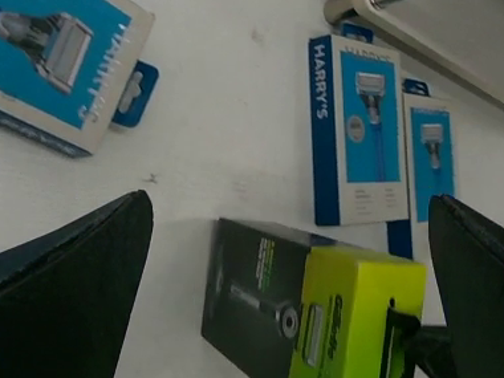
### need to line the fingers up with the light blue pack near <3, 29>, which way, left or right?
left

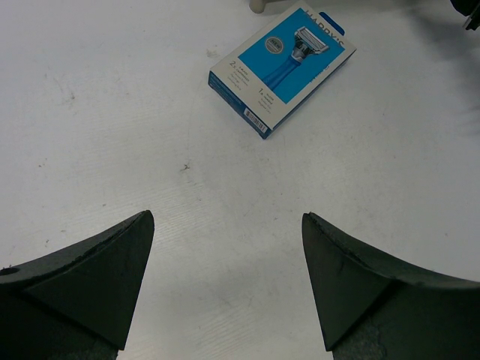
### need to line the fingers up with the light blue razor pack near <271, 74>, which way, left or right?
right

